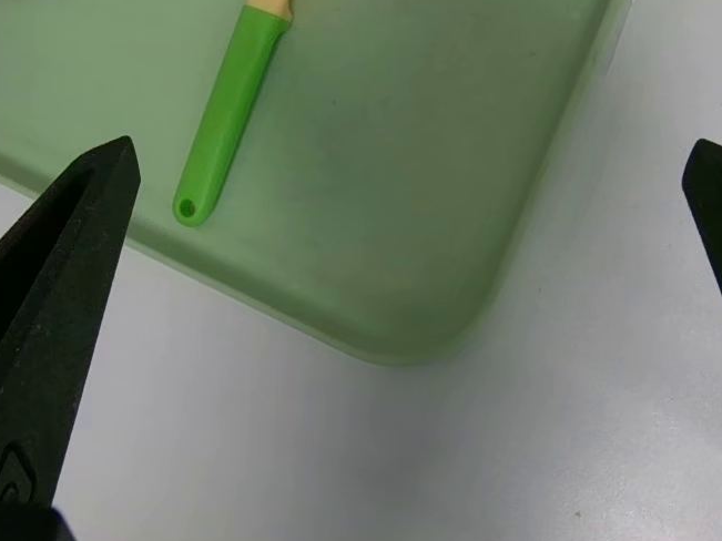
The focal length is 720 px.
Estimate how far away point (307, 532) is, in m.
0.241
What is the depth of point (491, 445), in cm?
22.7
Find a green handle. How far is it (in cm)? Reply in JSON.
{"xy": [258, 31], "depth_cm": 23.9}
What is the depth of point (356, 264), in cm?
24.0
